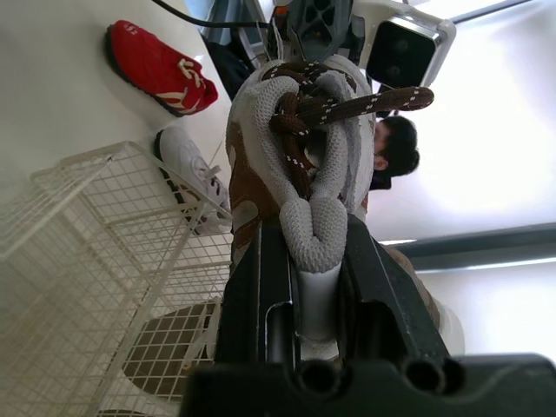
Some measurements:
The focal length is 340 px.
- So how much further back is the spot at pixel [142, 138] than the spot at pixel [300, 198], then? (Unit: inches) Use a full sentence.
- The front-to-back separation from the spot at pixel [300, 198] back to the spot at pixel [142, 138] is 13.9in.
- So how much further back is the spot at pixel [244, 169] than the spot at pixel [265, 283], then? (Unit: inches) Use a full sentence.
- The front-to-back separation from the spot at pixel [265, 283] back to the spot at pixel [244, 169] is 1.4in.
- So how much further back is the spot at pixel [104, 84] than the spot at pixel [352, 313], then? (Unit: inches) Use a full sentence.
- The front-to-back separation from the spot at pixel [352, 313] back to the spot at pixel [104, 84] is 12.7in.
